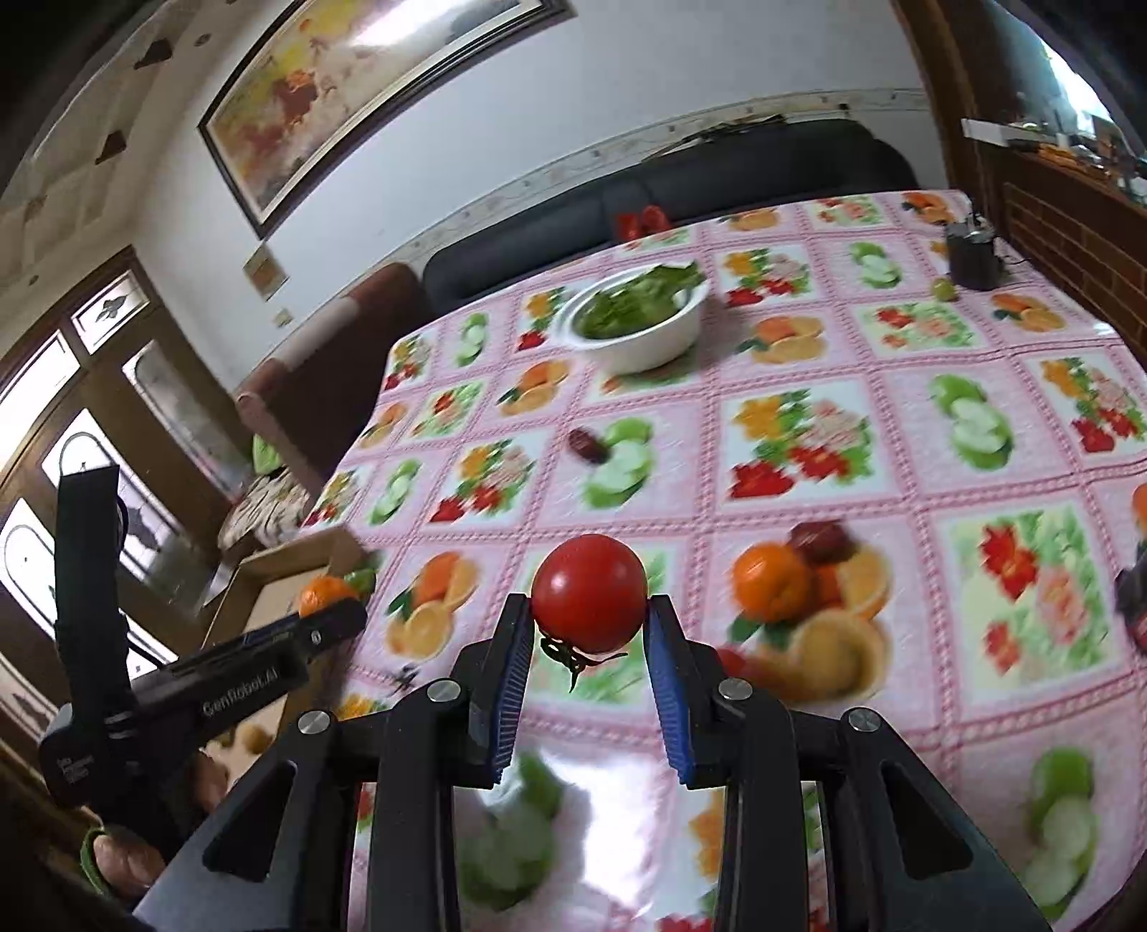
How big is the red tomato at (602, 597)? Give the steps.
Actual size ≈ 3.0 cm
Endpoints: (540, 567), (643, 617)
Size in the image = √((643 - 540)² + (617 - 567)²) = 114 px
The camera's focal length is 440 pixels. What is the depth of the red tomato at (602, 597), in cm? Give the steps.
Depth = focal length · actual size / size in the image = 440 · 3.0 / 114 = 11.6 cm
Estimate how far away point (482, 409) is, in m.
0.458
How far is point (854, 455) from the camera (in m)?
0.225
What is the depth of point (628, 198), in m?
1.186
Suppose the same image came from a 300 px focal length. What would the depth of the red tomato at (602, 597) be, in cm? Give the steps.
Depth = focal length · actual size / size in the image = 300 · 3.0 / 114 = 7.9 cm
